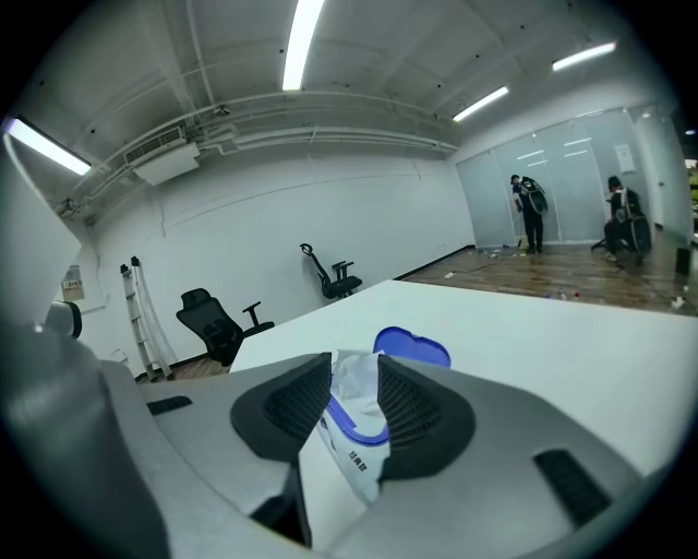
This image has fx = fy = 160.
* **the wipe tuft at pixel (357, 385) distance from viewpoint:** 0.15m.
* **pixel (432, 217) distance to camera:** 3.26m.
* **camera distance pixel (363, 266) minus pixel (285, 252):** 0.45m.
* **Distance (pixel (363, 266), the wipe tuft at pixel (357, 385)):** 2.63m.
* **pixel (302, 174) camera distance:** 2.32m.
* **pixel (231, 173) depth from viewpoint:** 1.93m.
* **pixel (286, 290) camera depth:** 2.35m.
